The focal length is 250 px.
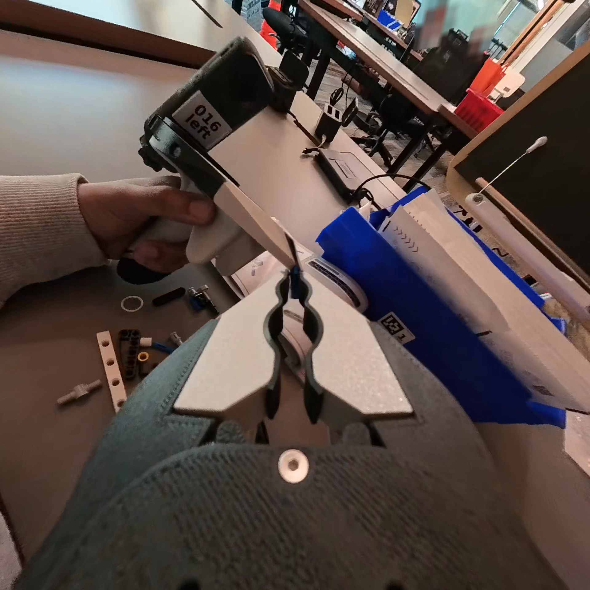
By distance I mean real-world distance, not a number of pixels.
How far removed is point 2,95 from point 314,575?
495 millimetres

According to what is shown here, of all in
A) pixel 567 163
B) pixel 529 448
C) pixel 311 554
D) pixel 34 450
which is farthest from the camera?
pixel 529 448

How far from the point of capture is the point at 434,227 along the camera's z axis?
0.249 meters

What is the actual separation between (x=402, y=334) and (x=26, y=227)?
34.6 centimetres

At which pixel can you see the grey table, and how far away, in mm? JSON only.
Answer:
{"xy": [48, 335], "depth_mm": 185}

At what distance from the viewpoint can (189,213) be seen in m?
0.164

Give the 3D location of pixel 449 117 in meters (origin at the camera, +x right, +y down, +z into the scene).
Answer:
(0.824, -0.945, 1.321)

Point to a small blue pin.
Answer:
(294, 287)

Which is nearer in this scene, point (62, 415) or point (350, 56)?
point (62, 415)

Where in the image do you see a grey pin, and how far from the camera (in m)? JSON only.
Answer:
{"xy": [80, 390], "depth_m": 0.170}

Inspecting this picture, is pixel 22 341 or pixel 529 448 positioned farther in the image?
pixel 529 448

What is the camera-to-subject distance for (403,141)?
3.380 metres

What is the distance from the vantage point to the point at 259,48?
0.676 meters

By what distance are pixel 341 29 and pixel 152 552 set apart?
233.6 cm

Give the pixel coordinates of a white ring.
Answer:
[131,303]

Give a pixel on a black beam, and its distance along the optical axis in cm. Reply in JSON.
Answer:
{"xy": [129, 354], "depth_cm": 19.3}

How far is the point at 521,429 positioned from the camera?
34.3 centimetres

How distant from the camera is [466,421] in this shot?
0.203ft

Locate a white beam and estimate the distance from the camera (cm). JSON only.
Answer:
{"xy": [110, 370], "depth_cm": 18.3}

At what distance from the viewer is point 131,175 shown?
298 millimetres

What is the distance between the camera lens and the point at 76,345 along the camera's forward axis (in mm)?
189

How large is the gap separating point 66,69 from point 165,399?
1.753ft

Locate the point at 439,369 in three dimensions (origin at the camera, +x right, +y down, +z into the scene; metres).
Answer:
(0.164, 0.084, 0.280)
